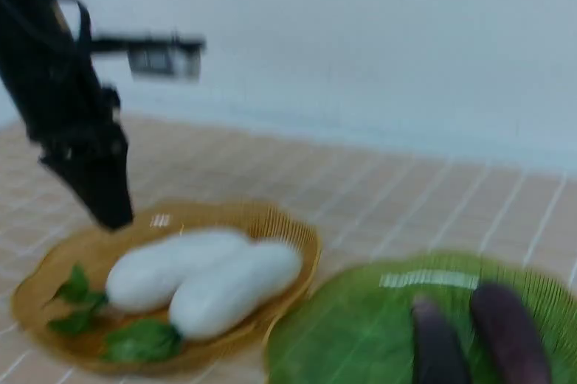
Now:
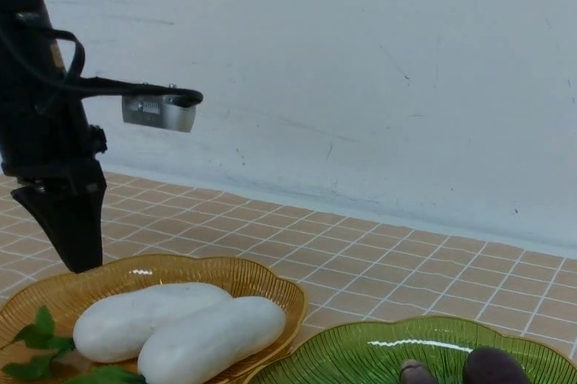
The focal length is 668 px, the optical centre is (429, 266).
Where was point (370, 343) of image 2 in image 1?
[382, 284]
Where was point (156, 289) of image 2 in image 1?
[178, 237]
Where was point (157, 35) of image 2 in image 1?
out of view
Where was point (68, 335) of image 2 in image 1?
[101, 289]
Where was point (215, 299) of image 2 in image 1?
[235, 245]
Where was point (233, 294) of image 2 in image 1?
[249, 239]
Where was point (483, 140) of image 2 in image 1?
[482, 64]
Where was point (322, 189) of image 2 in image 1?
[325, 119]
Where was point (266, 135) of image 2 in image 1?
[265, 67]
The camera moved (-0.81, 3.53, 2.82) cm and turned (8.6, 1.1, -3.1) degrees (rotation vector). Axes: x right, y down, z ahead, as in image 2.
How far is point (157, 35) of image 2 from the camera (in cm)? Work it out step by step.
Match in image 1: out of view, so can't triangulate
Depth ≈ 91.8 cm
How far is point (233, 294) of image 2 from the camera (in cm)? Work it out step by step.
Match in image 1: (249, 239)
Lens distortion: small
Without the rotation = (249, 239) rotated by (-8.6, -1.1, 3.1) degrees = (233, 329)
Parallax in y = 329 − 294 = 35 px
Pixels from centre = 329 − 266 = 63 px
Depth = (focal length × move down − pixels from centre × move ahead) ÷ parallax = (668 × 3.53 − 63 × 2.82) ÷ 35 = (2358.04 − 177.66) ÷ 35 = 2180.38 ÷ 35 = 62.3 cm
